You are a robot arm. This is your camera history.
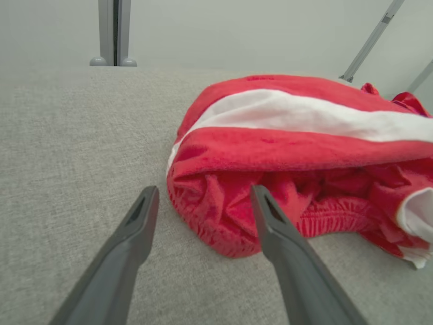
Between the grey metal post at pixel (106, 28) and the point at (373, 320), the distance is 0.660 m.
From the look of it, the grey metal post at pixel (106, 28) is 0.527 m from the camera.
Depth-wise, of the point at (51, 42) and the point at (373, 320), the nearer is the point at (373, 320).
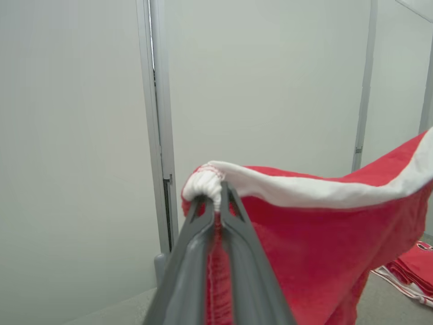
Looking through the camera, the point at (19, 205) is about 0.524 m away.
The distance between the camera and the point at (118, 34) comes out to 0.561 m.
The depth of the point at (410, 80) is 0.992 m.
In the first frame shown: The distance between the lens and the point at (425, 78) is 0.969 m.
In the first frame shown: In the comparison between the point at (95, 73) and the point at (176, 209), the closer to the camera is the point at (176, 209).
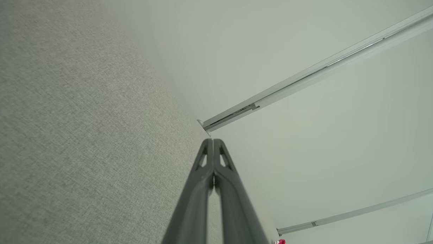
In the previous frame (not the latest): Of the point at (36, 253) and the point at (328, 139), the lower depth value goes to the point at (36, 253).
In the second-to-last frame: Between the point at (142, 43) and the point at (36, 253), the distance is 0.611 m.
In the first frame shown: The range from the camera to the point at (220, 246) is 0.122 m.
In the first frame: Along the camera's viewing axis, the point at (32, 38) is 0.463 m out.
